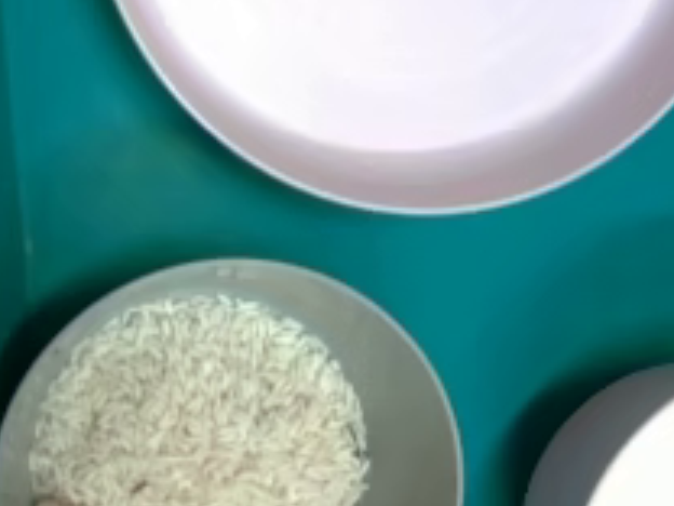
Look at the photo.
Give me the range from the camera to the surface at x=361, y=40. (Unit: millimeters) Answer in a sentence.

The distance from the camera to the surface at x=361, y=40 is 307 mm.

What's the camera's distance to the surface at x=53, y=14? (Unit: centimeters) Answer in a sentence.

The surface at x=53, y=14 appears at a camera distance of 28.1 cm.

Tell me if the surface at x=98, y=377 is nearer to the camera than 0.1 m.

Nope.

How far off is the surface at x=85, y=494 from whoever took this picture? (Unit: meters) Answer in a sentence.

Looking through the camera, the surface at x=85, y=494 is about 0.280 m away.

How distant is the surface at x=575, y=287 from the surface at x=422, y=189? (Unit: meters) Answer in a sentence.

The actual distance between the surface at x=422, y=189 and the surface at x=575, y=287 is close to 0.063 m.

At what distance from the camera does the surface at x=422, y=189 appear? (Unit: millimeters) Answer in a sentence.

Looking through the camera, the surface at x=422, y=189 is about 306 mm away.

